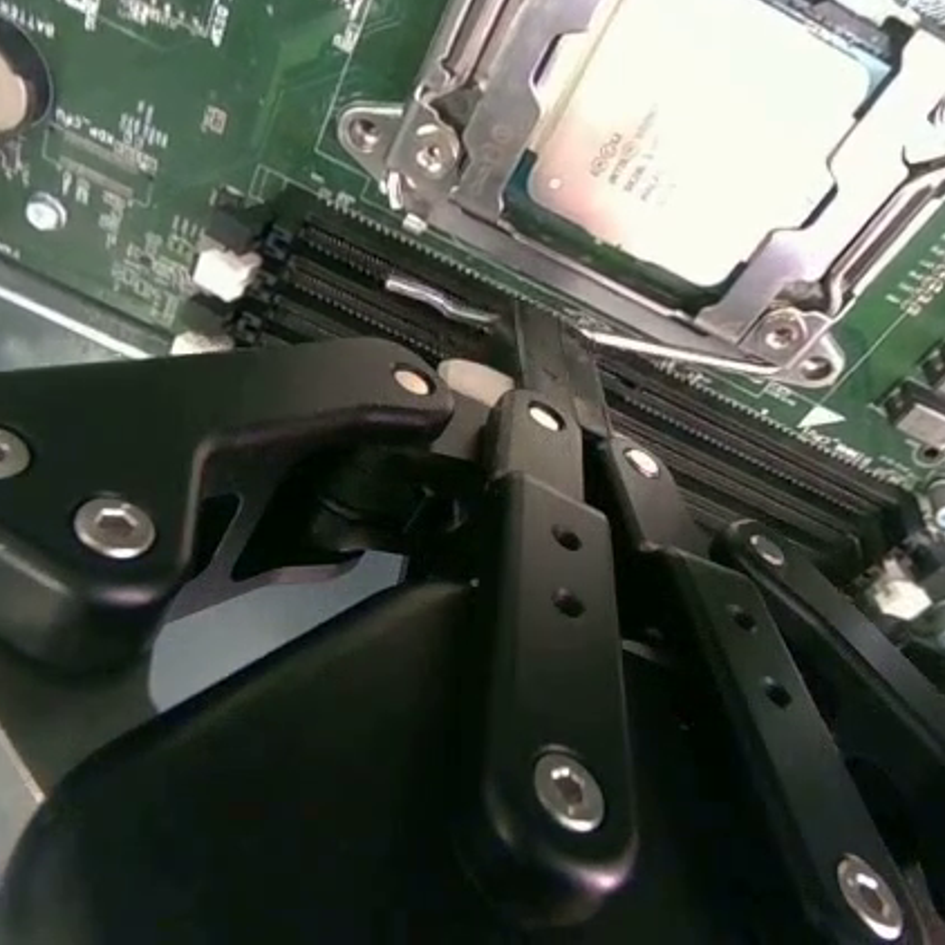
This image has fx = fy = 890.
(1) Width of the cpu at (704, 106) please. Use cm. No need to be exact.
Solution: I'd estimate 4 cm.
(2) Compute the depth of the cpu at (704, 106) in camera coordinates. Use cm. No need to be exact.
Solution: I'd estimate 14 cm.
(3) how far the cpu at (704, 106) from the green motherboard at (146, 207)
Use cm. No need to be exact.
Solution: I get 11 cm.
(4) Depth of the green motherboard at (146, 207) from the viewer? Use cm. No need to be exact.
Solution: It's roughly 17 cm from the lens.
